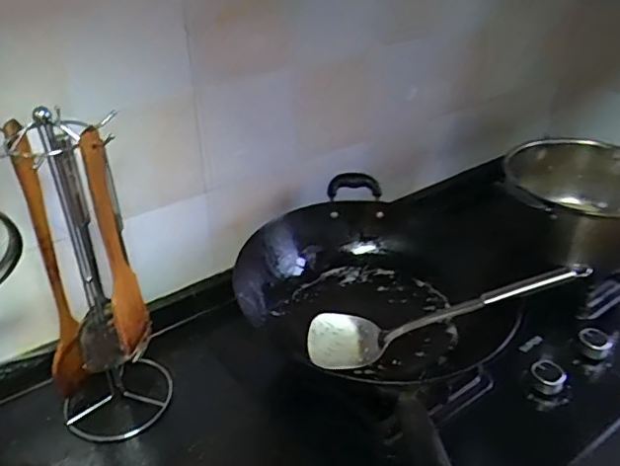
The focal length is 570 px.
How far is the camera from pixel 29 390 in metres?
0.732

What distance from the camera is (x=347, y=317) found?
758 millimetres

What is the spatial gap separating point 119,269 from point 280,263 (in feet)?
0.803

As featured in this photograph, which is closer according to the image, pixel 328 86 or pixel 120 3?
pixel 120 3

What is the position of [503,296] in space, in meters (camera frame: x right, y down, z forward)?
(0.227, 0.074, 0.665)

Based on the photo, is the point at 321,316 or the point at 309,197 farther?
the point at 309,197

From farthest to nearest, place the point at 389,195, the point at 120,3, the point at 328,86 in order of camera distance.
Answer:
the point at 389,195 → the point at 328,86 → the point at 120,3

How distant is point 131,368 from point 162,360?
0.138ft

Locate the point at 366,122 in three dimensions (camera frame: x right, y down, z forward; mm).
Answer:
(122, -237, 1221)

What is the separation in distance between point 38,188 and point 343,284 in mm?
429

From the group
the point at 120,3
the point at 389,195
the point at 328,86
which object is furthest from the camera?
the point at 389,195

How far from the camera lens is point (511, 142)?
122.4 centimetres

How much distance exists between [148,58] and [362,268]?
0.419 m

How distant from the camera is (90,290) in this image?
673 millimetres

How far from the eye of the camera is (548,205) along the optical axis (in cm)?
78.1

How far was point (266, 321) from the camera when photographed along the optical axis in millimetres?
709

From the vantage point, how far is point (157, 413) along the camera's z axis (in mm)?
747

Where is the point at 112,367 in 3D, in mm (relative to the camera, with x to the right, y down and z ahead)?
(-263, 179, 754)

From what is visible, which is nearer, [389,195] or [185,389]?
[185,389]

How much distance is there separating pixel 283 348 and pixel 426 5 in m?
0.461

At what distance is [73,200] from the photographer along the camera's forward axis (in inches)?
25.47

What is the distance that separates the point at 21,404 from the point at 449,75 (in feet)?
2.907

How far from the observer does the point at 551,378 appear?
2.395ft
